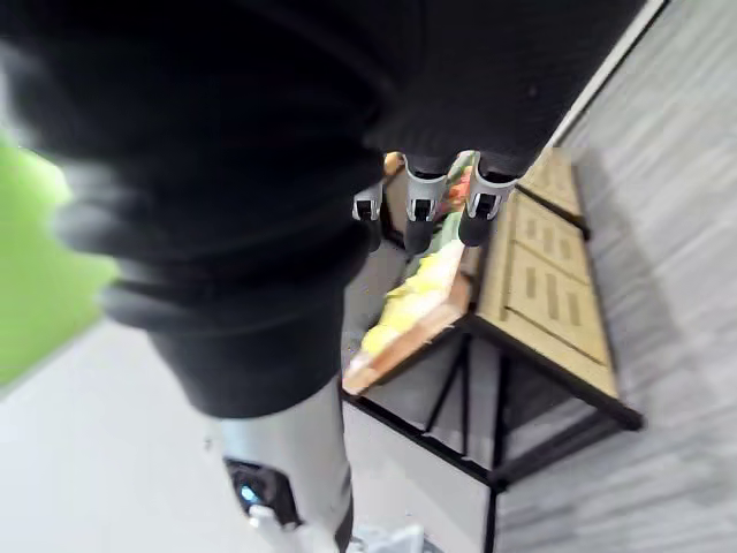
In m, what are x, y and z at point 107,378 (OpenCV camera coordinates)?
(-0.690, 0.241, 0.954)

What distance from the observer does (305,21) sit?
0.161ft

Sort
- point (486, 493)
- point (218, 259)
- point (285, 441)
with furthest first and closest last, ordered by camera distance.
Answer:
point (486, 493)
point (285, 441)
point (218, 259)

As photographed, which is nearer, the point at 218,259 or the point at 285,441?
the point at 218,259

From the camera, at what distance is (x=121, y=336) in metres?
1.026

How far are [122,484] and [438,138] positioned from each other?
107.7 cm

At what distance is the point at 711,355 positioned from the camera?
69.1 cm

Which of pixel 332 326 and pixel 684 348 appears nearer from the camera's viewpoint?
pixel 332 326

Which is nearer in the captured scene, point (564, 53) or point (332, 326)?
point (564, 53)

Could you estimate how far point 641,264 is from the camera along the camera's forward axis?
0.988 metres

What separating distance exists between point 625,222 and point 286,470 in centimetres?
136.9

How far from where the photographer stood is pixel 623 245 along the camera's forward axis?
109.5 cm

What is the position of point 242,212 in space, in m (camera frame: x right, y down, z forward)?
(-0.021, -0.014, 0.063)

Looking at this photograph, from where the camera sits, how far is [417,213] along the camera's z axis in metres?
0.199

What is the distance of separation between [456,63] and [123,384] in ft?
3.778

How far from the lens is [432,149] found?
3.56 inches

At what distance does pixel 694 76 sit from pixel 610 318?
92.9 cm

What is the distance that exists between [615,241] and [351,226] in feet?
4.474

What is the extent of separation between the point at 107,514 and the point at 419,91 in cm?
108.6

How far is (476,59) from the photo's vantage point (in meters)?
0.064

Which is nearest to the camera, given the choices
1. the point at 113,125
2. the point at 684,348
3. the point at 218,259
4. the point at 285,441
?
the point at 113,125

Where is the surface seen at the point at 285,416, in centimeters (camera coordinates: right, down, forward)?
(-3.0, 5.1, 14.1)

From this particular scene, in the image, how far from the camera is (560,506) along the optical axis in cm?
84.0
